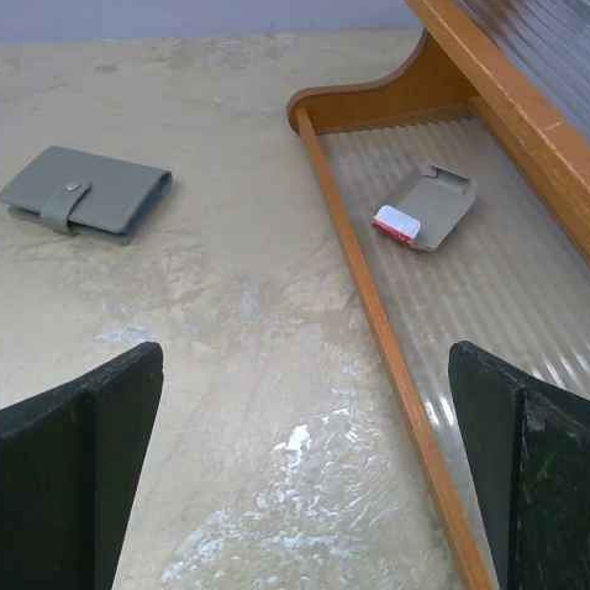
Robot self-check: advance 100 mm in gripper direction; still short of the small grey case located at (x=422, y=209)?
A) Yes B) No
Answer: A)
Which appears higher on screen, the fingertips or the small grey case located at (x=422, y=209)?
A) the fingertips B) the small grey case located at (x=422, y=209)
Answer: B)
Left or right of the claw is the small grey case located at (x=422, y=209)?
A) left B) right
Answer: B)
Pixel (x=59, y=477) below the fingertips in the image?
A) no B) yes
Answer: B)
